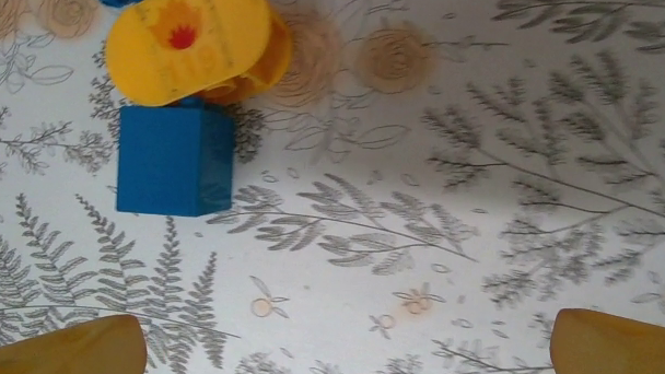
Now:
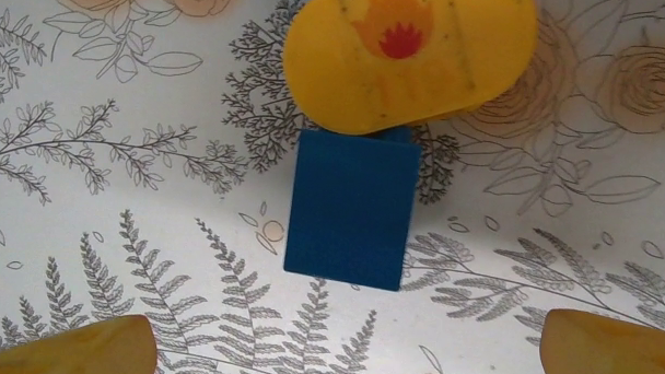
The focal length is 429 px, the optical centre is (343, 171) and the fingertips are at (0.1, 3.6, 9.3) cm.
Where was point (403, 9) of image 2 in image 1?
[181, 14]
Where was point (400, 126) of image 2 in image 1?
[189, 96]
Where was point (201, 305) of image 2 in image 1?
[83, 264]
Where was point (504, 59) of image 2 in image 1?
[250, 43]
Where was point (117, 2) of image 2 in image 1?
[5, 32]
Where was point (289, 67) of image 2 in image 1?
[110, 63]
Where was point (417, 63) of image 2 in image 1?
[194, 51]
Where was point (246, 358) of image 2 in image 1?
[121, 303]
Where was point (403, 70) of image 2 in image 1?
[184, 56]
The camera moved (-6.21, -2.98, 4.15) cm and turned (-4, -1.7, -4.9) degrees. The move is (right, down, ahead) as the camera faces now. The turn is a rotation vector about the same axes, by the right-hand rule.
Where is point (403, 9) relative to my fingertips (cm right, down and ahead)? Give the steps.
Same point in image 1: (181, 14)
Lens distortion: small
Without the rotation = (181, 14) rotated by (4, 1.7, 4.9) degrees = (206, -32)
Disparity in x = 206 - 403 = -197 px
Pixels from centre = 206 - 343 = -137 px
Depth = (focal length * move right - pixels from centre * move ahead) / disparity = (429 * (-6.21) - (-137) * 4.15) / (-197) = (-2664.09 - (-568.55)) / (-197) = -2095.54 / (-197) = 10.6 cm
Right of the camera = (x - centre x) * depth / focal length = (403 - 343) * 10.6 / 429 = 1.5 cm
Down from the camera = (y - centre y) * depth / focal length = (9 - 171) * 10.6 / 429 = -4.0 cm
From the fingertips = (right, down, depth) - fingertips = (1.5, -4.0, 10.6) - (0.1, 3.6, 9.3) = (1.4, -7.6, 1.3) cm
If I closed now, would that point be between the fingertips? no
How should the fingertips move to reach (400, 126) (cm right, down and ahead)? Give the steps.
Same point in image 1: (189, 96)
Lens distortion: small
Without the rotation = (189, 96) rotated by (4, 1.7, 4.9) degrees = (209, 53)
Disparity in x = 209 - 400 = -191 px
Pixels from centre = 209 - 343 = -134 px
Depth = (focal length * move right - pixels from centre * move ahead) / disparity = (429 * (-6.21) - (-134) * 4.15) / (-191) = (-2664.09 - (-556.1)) / (-191) = -2107.99 / (-191) = 11.0 cm
Right of the camera = (x - centre x) * depth / focal length = (400 - 343) * 11.0 / 429 = 1.5 cm
Down from the camera = (y - centre y) * depth / focal length = (126 - 171) * 11.0 / 429 = -1.2 cm
From the fingertips = (right, down, depth) - fingertips = (1.5, -1.2, 11.0) - (0.1, 3.6, 9.3) = (1.4, -4.8, 1.7) cm
If I closed now, would that point be between the fingertips? no
